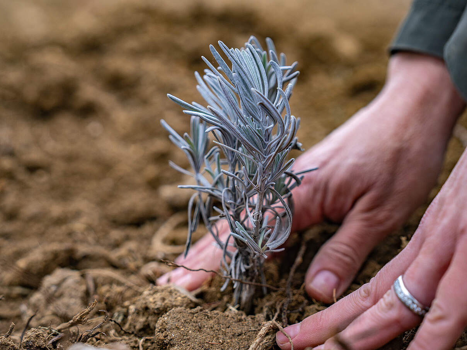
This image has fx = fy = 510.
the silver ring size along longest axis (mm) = 19
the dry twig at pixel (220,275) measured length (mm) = 63
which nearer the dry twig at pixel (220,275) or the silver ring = silver ring
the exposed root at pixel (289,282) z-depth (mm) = 277
